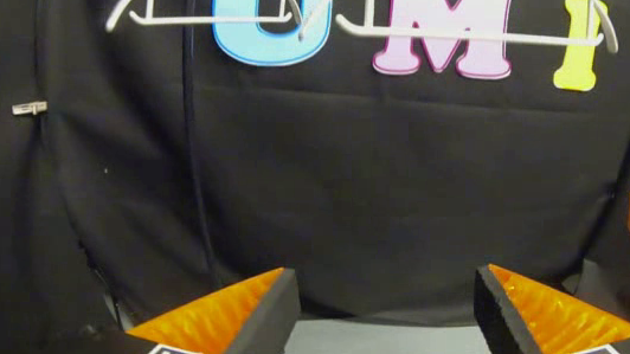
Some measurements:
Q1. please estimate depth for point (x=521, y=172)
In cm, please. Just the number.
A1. 93.4

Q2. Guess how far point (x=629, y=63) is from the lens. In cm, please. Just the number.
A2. 79.0

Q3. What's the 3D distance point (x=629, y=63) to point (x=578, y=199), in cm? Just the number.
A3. 51.7

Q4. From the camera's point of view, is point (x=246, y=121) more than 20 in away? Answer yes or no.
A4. Yes

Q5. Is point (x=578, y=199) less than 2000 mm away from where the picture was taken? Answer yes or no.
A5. Yes

